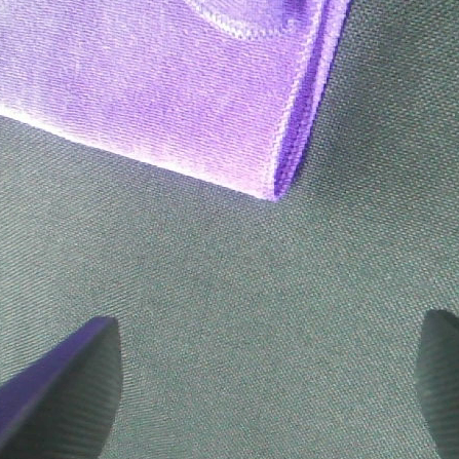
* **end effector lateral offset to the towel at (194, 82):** Left by 0.029 m
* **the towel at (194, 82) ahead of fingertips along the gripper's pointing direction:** 0.135 m
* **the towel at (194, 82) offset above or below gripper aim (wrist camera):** Up by 0.047 m
